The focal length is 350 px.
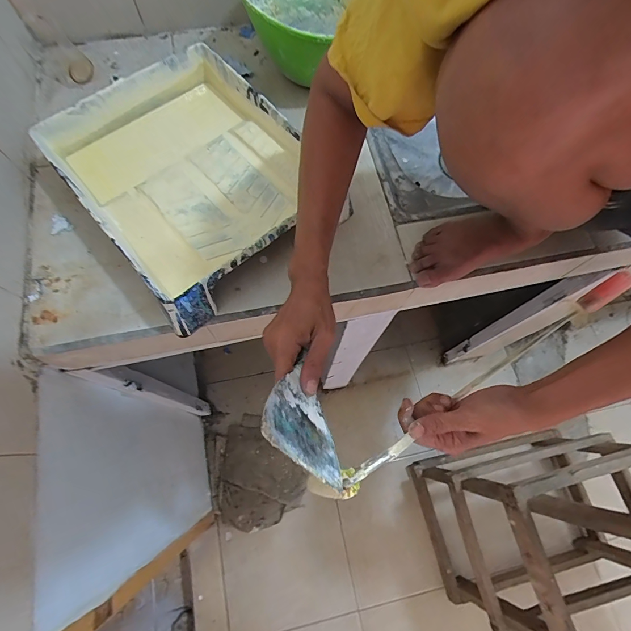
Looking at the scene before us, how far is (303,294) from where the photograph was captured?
37.9cm

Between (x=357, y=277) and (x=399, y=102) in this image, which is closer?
(x=399, y=102)

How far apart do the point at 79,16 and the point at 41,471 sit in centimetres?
67.9

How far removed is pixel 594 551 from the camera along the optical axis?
1.20m

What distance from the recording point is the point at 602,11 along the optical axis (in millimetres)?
141

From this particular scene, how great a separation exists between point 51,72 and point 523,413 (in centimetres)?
86.3

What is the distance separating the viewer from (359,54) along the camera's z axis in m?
0.29

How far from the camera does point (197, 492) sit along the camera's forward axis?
1.06 meters

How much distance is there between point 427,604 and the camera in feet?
3.87

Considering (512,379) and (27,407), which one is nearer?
(27,407)

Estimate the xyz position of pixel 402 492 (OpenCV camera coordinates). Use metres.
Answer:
(0.321, 0.654, 1.294)

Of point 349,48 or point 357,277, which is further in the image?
point 357,277

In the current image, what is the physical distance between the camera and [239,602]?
1146mm

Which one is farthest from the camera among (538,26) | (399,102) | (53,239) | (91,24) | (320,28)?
(320,28)

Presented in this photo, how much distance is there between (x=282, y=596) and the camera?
1.17 m

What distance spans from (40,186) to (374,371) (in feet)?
3.90

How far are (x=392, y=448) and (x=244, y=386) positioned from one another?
114.3cm

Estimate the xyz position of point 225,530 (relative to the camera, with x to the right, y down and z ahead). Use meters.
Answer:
(-0.309, 0.738, 1.204)

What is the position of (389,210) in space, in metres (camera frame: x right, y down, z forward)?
(0.120, -0.169, 0.567)

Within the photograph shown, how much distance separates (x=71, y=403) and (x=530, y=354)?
1.62 metres

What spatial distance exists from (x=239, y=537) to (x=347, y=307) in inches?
42.47

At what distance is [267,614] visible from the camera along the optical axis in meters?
1.15

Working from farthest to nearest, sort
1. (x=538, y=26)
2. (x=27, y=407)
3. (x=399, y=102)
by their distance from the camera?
(x=27, y=407), (x=399, y=102), (x=538, y=26)
